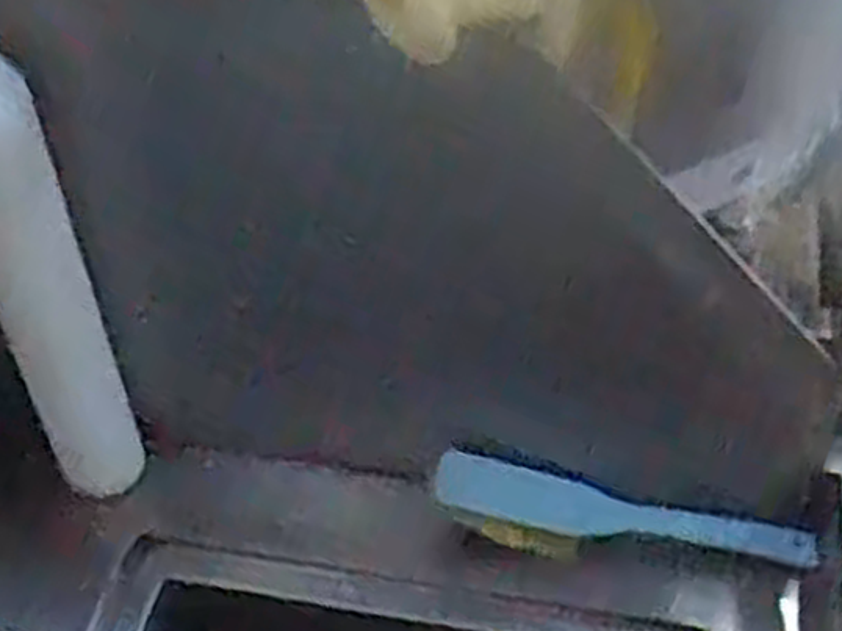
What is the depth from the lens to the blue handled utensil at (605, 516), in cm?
71.2
